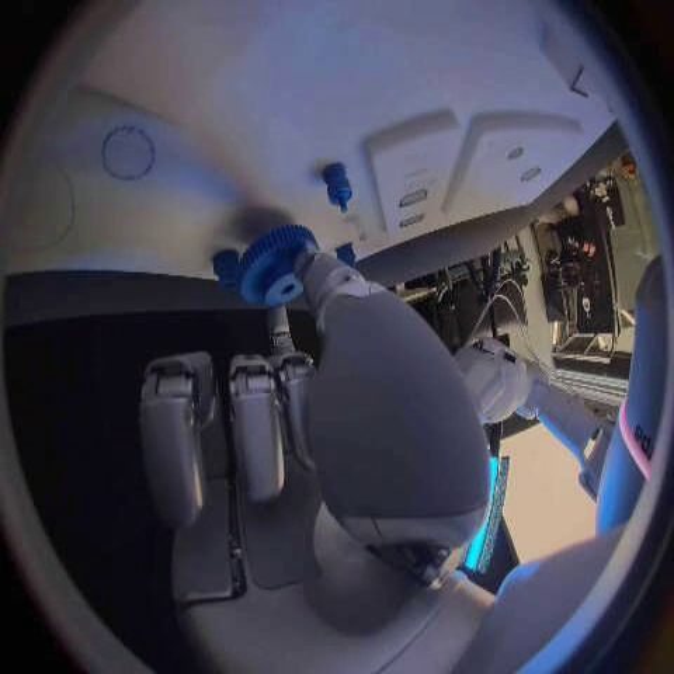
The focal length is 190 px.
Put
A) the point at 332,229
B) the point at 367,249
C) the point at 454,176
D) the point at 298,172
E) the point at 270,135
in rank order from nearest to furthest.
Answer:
the point at 270,135
the point at 298,172
the point at 454,176
the point at 332,229
the point at 367,249

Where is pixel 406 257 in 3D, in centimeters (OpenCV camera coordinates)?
(13.3, -11.5, 31.4)

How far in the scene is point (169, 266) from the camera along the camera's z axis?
0.110 meters

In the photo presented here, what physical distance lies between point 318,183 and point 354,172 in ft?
0.075

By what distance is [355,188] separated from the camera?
0.372 ft

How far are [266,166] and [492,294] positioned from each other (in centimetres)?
75.0

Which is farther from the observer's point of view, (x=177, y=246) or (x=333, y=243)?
(x=333, y=243)

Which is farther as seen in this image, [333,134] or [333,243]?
[333,243]

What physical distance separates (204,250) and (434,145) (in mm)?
162

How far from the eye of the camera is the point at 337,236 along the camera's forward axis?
175 millimetres

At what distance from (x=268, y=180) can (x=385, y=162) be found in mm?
64

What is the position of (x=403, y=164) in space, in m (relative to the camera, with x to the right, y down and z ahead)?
(0.041, -0.080, 0.088)

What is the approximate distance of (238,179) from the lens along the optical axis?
0.251 feet

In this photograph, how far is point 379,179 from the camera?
9.7 cm

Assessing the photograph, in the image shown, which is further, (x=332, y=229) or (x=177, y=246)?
(x=332, y=229)

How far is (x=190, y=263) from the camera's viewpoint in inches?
4.81

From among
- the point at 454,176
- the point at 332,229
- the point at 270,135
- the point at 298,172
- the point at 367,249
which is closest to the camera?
the point at 270,135

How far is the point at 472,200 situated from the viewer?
0.135 m

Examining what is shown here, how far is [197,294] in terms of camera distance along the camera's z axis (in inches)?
7.77

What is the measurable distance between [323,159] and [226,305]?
0.256m

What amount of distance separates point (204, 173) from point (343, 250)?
0.497 ft

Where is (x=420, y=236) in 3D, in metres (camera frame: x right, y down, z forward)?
(0.122, -0.112, 0.231)

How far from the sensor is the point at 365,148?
8.1 cm
